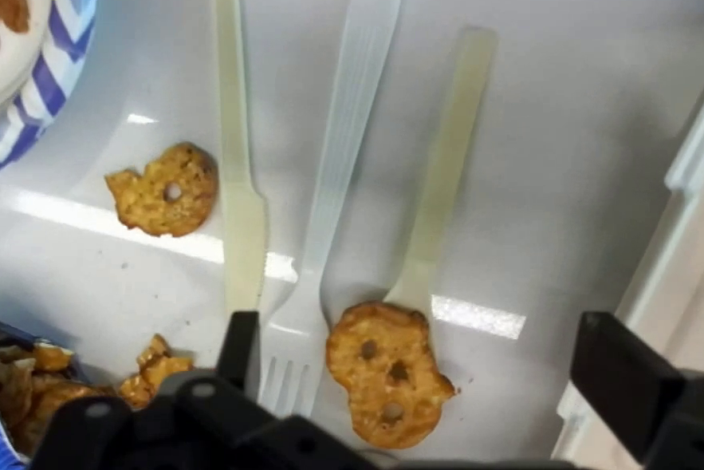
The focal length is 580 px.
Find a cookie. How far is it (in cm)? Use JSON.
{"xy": [380, 360], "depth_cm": 22.6}
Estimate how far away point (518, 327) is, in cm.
22.9
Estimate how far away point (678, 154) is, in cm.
20.7
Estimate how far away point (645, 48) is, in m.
0.20
